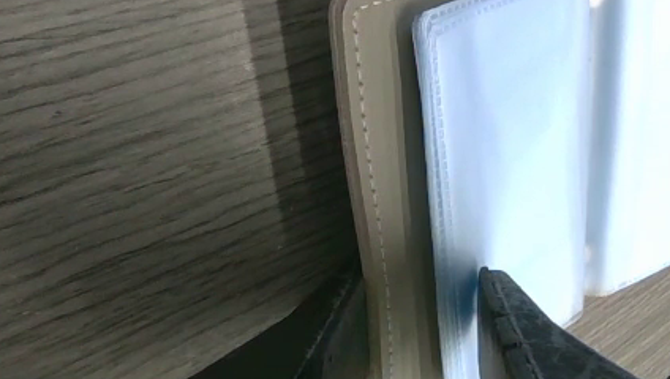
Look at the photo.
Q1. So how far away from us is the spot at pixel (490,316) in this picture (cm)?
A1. 10.9 cm

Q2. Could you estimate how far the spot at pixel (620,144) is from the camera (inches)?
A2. 6.6 in

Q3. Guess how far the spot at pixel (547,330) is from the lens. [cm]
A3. 9.8 cm

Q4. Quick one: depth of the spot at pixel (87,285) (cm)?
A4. 12.2 cm

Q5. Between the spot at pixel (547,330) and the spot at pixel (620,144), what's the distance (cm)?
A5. 8.8 cm

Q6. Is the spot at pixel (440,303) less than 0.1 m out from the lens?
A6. Nope

